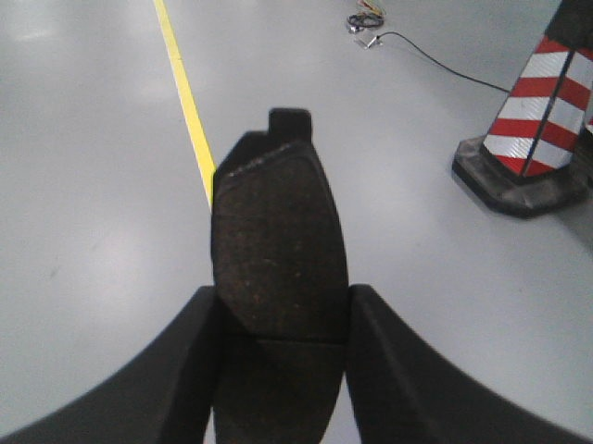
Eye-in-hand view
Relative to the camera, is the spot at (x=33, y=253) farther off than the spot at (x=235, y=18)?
No.

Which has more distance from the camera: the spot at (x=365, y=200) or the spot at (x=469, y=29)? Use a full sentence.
Between the spot at (x=365, y=200) and the spot at (x=469, y=29), the one that lies farther from the camera is the spot at (x=469, y=29).

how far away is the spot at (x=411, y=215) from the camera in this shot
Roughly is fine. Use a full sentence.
The distance between the lens and the spot at (x=411, y=215) is 1.5 m.

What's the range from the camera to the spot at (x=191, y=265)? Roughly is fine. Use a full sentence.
The spot at (x=191, y=265) has a depth from the camera of 1.4 m.

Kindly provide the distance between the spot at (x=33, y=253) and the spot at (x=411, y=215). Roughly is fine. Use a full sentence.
distance from the spot at (x=33, y=253) to the spot at (x=411, y=215) is roughly 1.2 m

